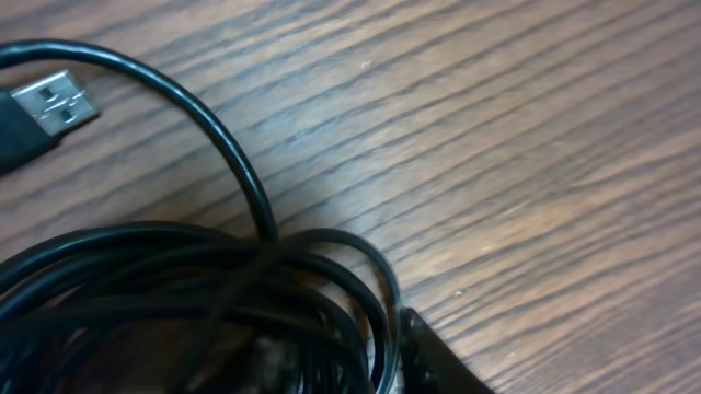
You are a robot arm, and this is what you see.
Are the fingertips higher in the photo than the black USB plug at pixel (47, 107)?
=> No.
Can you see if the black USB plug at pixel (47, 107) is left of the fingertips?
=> Yes.
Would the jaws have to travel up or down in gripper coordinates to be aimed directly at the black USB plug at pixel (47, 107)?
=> Up.
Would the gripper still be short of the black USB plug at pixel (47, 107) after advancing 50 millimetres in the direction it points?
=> No.
